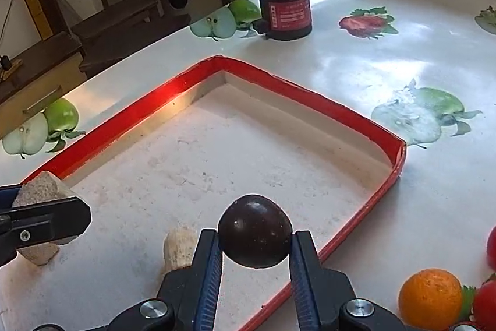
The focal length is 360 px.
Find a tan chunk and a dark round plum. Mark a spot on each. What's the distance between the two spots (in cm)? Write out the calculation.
Tan chunk: pixel (180, 249), depth: about 19.6 cm
Dark round plum: pixel (255, 231), depth: about 11.2 cm
Gap across the image: about 5.2 cm
Depth gap = 19.6 - 11.2 = 8.4 cm
Straight-line distance = sqrt(gap across the image^2 + depth gap^2) = sqrt(5.2^2 + 8.4^2) = 9.9 cm
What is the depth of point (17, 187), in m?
0.170
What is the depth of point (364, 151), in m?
0.250
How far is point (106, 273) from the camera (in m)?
0.215
